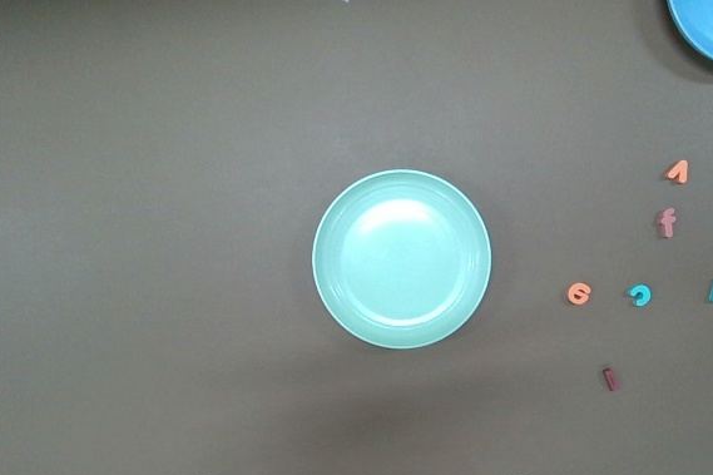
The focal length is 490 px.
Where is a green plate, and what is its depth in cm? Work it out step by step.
Pixel: (402, 257)
Edges: (312, 260), (490, 260)
Size in the image = 490 - 312 = 178 px
Physical size ~ 19.7 cm
Depth = focal length * physical size / size in the image = 490 * 19.7 / 178 = 54.2 cm
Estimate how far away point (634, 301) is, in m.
0.575
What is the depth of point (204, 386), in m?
0.578
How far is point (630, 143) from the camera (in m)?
0.549
